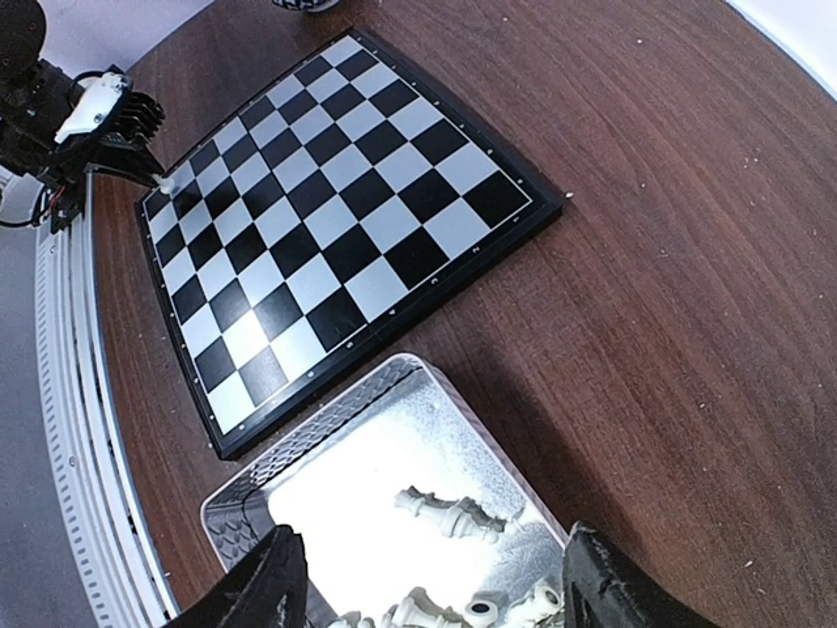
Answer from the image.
Checking alignment with the black-and-pale checked board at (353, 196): does the arm go left or right?
left
Checking alignment with the tray at (399, 431): does the arm go left or right?
left
how much further does the gripper need to advance to be level with the tray at (399, 431)
In centimetres, please. Digits only.
14.7
Question for the scene: gripper goes 9.9 cm ahead in its facing direction — is the black-and-pale checked board still beyond it? Reply YES or NO.
YES
